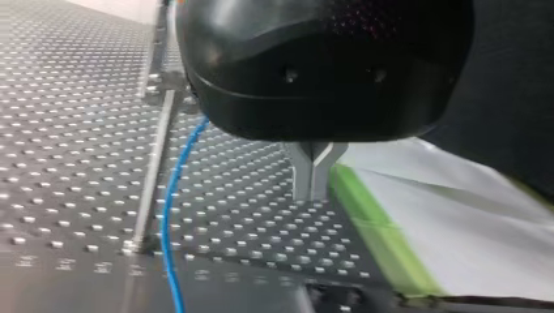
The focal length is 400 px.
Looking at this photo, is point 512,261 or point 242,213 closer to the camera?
point 242,213

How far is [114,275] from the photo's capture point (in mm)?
236

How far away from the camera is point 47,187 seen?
0.283 metres

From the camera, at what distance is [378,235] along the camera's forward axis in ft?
1.243

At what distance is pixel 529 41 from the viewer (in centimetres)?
68.8

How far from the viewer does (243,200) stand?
354 mm

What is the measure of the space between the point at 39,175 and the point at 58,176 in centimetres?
1.2

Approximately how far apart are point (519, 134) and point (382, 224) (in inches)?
18.67

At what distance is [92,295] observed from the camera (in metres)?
0.220

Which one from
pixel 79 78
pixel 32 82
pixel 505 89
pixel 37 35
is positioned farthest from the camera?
pixel 505 89

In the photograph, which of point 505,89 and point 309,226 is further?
point 505,89

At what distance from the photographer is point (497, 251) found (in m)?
0.445

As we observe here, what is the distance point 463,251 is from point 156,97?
0.347m

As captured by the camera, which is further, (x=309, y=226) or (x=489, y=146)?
(x=489, y=146)

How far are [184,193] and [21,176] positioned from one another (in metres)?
0.116

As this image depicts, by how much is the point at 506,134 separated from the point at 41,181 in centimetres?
74.0

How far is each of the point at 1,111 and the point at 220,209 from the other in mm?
212

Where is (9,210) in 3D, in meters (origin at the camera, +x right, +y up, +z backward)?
(-0.173, -0.027, -0.253)

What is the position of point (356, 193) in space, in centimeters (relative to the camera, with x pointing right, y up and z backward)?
(8.3, -2.8, -44.3)

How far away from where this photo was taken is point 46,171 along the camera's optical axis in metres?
0.301

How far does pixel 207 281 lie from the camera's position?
256 mm

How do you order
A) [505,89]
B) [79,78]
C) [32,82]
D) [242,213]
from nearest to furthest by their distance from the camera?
[242,213]
[32,82]
[79,78]
[505,89]

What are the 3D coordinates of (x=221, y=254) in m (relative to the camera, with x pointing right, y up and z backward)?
(-0.043, -0.061, -0.282)
